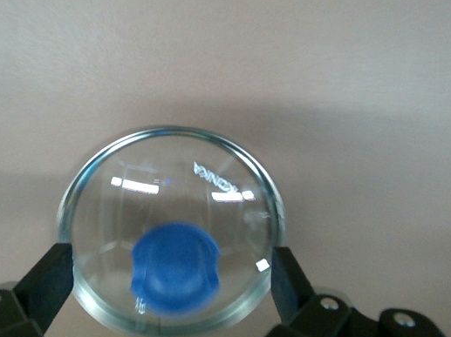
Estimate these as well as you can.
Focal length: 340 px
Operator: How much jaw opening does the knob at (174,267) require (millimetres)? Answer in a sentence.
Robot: The width across the knob at (174,267) works out to 54 mm.
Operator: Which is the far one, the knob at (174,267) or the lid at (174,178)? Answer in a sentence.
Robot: Between the knob at (174,267) and the lid at (174,178), the object deeper in the scene is the lid.
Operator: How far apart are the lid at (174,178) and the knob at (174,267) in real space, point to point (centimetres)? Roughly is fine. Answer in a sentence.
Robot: Taking depth into account, the lid at (174,178) and the knob at (174,267) are 7 cm apart.
